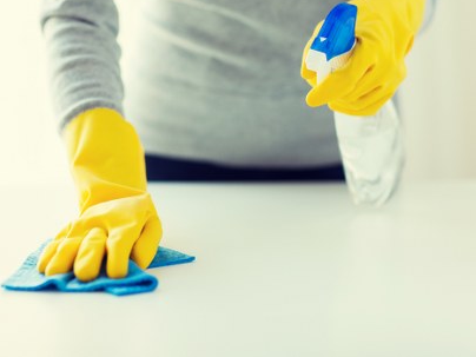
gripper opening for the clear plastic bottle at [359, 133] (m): 0.09
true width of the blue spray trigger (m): 0.04
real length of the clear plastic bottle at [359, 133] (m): 0.27
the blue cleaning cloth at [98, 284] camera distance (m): 1.23
